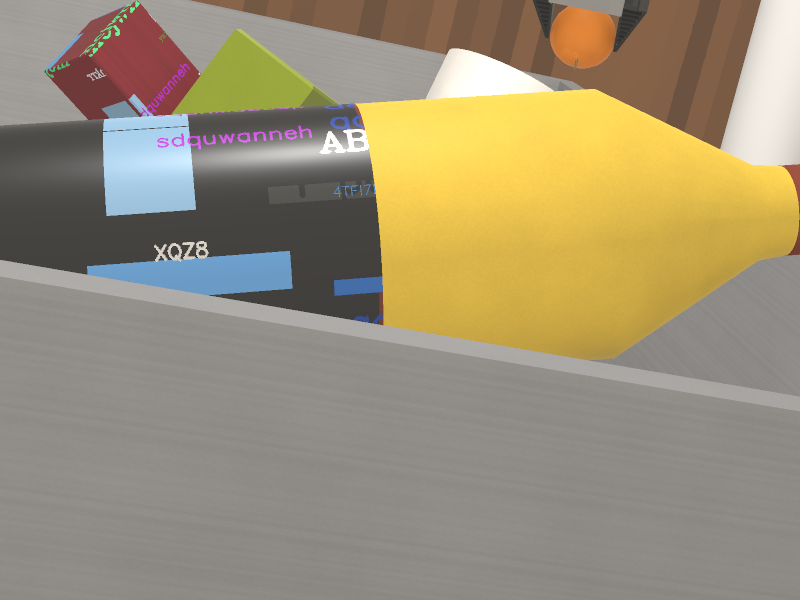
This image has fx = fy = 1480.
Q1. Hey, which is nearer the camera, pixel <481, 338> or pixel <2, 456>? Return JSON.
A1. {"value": "pixel <2, 456>"}

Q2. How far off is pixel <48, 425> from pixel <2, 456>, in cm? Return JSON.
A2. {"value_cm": 1.2}

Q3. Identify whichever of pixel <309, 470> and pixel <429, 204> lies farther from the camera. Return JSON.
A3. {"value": "pixel <429, 204>"}

